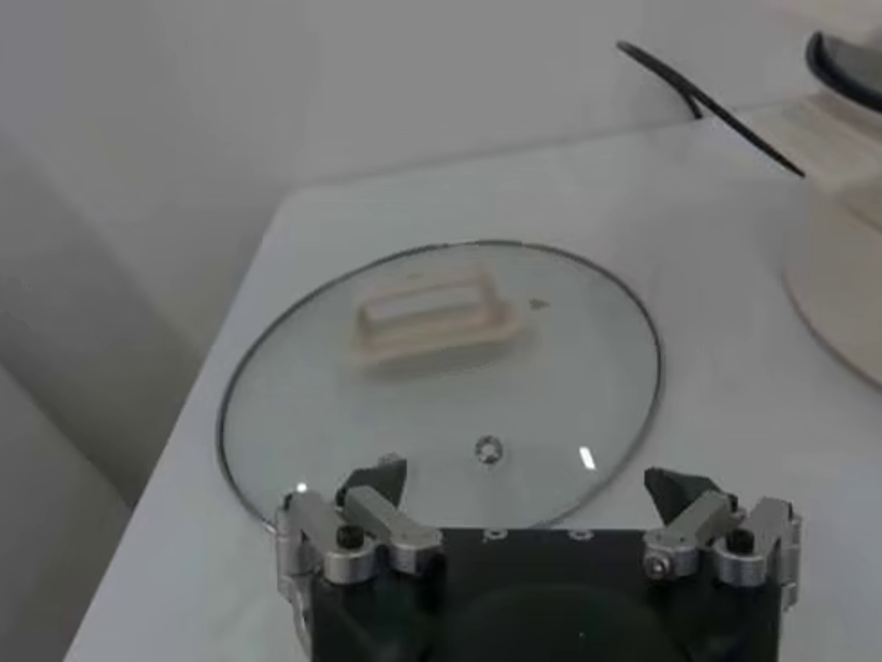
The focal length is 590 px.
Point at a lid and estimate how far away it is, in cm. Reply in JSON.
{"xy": [467, 362], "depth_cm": 37.4}
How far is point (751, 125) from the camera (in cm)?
60.2
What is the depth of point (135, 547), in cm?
31.3
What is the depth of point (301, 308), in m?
0.450
